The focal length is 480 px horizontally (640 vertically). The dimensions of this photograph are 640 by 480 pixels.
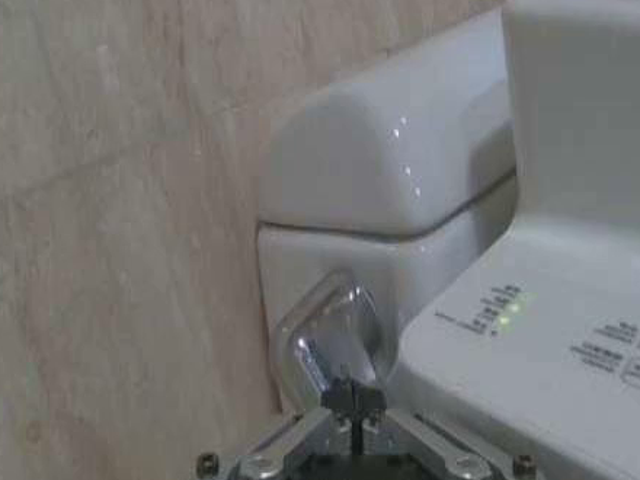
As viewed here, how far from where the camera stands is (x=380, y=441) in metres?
0.156

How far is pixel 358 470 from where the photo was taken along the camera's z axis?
0.143 meters

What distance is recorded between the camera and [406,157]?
272 millimetres

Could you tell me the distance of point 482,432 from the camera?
0.161m

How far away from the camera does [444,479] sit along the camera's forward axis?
0.440 ft

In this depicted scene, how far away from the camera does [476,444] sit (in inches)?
5.60

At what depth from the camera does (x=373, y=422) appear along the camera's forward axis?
160 millimetres

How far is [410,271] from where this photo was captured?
0.272 metres

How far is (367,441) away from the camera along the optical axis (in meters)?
0.157

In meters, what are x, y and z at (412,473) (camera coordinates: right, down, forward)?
(0.028, 0.053, 0.140)
